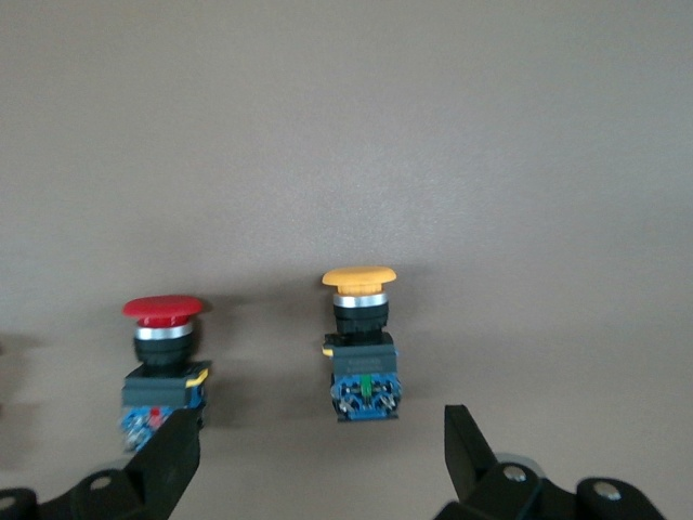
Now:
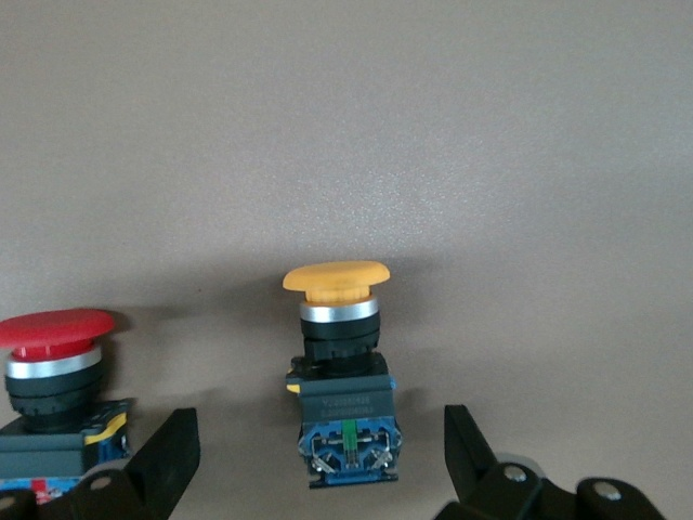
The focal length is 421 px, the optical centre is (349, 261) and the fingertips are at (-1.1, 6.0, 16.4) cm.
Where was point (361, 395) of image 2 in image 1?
[374, 358]
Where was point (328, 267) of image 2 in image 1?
[353, 269]
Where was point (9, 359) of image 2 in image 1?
[136, 326]
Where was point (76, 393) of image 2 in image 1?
[177, 352]
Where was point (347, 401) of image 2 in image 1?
[365, 361]
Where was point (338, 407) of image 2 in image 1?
[359, 366]
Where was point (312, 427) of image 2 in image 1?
[340, 379]
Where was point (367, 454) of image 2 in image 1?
[377, 399]
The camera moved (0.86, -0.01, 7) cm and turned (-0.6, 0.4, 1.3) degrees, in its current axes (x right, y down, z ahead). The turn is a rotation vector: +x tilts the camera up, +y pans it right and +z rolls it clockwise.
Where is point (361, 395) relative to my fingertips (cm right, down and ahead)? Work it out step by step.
Match in image 1: (374, 358)
Lens distortion: small
Corrected for the turn = (374, 358) rotated by (0.6, -0.4, -1.3) degrees = (373, 353)
Disparity in y = 353 - 395 = -42 px
Pixels from centre = 353 - 261 = 92 px
Depth = (focal length · move down - pixels from centre · move ahead) / disparity = (421 · (-0.01) - 92 · 7) / (-42) = (-4.21 - 644) / (-42) = -648.21 / (-42) = 15.4 cm
Right of the camera = (x - centre x) · depth / focal length = (361 - 349) · 15.4 / 421 = 0.4 cm
Down from the camera = (y - centre y) · depth / focal length = (395 - 261) · 15.4 / 421 = 4.9 cm
Offset = (right, down, depth) - fingertips = (0.4, 4.9, 15.4) - (-1.1, 6.0, 16.4) = (1.5, -1.1, -1.0) cm
Would the fingertips close on that exact spot? maybe
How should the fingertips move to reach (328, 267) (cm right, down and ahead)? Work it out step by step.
Match in image 1: (353, 269)
Lens distortion: small
Corrected for the turn = (353, 269) rotated by (0.6, -0.4, -1.3) degrees = (350, 265)
Disparity in x = 350 - 328 = 22 px
Pixels from centre = 350 - 349 = 1 px
Depth = (focal length · move right - pixels from centre · move ahead) / disparity = (421 · 0.86 - 1 · 7) / 22 = (362.06 - 7) / 22 = 355.06 / 22 = 16.1 cm
Right of the camera = (x - centre x) · depth / focal length = (328 - 349) · 16.1 / 421 = -0.8 cm
Down from the camera = (y - centre y) · depth / focal length = (267 - 261) · 16.1 / 421 = 0.2 cm
Offset = (right, down, depth) - fingertips = (-0.8, 0.2, 16.1) - (-1.1, 6.0, 16.4) = (0.3, -5.8, -0.3) cm
Would the fingertips close on that exact spot? no
